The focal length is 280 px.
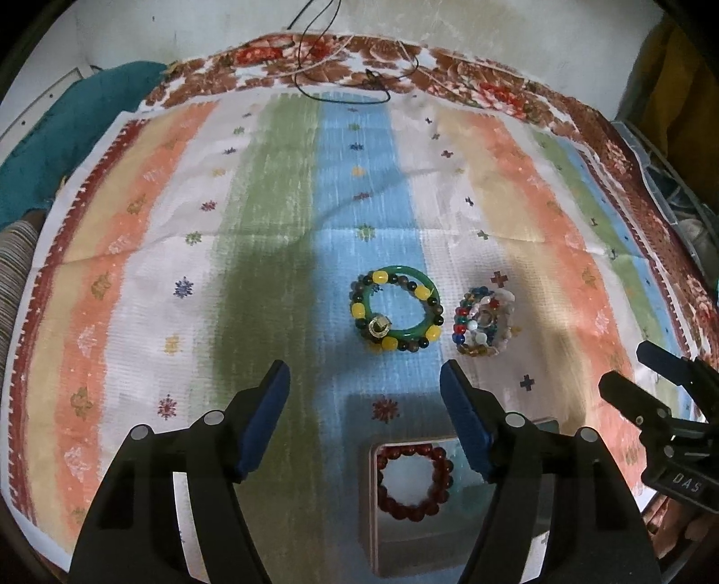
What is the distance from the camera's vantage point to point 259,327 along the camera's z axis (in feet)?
0.743

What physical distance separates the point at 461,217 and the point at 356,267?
0.151 m

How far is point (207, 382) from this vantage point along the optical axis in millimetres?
195

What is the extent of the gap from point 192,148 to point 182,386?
0.368m

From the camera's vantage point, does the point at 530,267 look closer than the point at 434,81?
Yes

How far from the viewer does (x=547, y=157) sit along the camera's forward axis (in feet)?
1.536

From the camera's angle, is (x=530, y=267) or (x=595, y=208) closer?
(x=530, y=267)

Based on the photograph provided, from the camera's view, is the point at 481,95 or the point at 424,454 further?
the point at 481,95

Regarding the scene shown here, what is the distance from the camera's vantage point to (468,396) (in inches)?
3.46

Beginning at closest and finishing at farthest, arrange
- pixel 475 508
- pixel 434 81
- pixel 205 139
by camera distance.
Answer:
pixel 475 508 < pixel 205 139 < pixel 434 81

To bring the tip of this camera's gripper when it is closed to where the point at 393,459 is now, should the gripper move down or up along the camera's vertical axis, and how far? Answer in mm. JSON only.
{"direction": "down", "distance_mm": 92}

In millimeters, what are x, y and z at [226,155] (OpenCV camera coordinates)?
(-201, -205, 328)

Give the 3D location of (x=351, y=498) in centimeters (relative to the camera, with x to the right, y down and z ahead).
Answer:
(-1.0, 15.3, 16.8)

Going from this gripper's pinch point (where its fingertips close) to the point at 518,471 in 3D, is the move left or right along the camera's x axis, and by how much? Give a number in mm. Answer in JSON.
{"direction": "right", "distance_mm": 40}

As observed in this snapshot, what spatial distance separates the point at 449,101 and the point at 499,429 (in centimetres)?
68.6

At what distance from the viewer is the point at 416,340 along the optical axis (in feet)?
0.779

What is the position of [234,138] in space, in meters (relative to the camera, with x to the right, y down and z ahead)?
(-0.204, -0.249, 0.349)

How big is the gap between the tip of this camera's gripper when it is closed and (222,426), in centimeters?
7.5

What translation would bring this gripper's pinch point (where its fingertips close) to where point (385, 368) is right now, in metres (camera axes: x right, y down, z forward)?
(0.018, 0.026, 0.096)

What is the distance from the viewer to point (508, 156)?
42.7 centimetres

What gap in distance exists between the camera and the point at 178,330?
0.211 meters

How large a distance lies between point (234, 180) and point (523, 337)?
388 mm

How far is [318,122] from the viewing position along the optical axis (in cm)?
38.5

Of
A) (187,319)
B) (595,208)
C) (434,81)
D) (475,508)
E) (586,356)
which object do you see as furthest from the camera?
(434,81)

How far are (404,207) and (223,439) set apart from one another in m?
0.298

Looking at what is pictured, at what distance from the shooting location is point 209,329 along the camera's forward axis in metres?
0.217

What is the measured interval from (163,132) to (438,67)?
0.696 m
